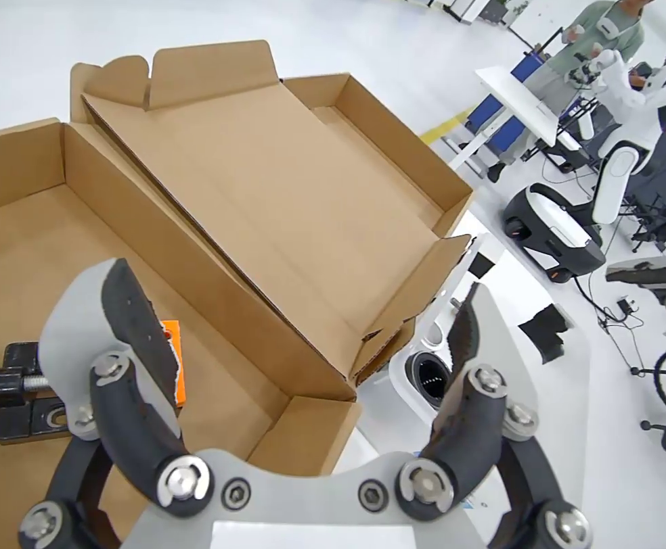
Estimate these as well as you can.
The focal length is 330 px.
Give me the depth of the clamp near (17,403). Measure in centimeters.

That's 16.6 cm.

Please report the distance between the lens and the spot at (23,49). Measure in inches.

Its depth is about 44.1 in.

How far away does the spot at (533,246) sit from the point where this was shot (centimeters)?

Roughly 236.8 cm from the viewpoint.

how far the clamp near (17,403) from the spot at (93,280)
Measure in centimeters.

It comes to 15.8 cm.

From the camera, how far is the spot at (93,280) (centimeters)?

Roughly 8.8 cm.

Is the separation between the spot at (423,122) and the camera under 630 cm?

Yes.

